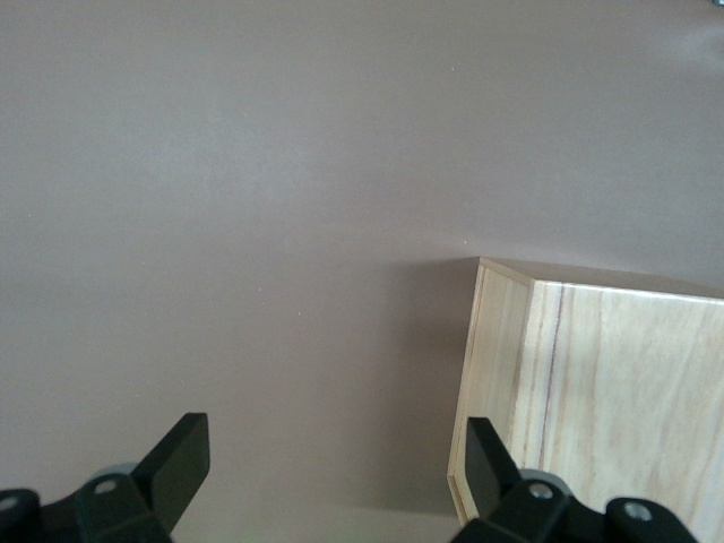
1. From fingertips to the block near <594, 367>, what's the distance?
The separation between the fingertips and the block near <594, 367> measures 13.9 in.
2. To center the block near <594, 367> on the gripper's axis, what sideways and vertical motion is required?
The sideways and vertical offset from the gripper's axis to the block near <594, 367> is 9.2 in right and 2.0 in down.
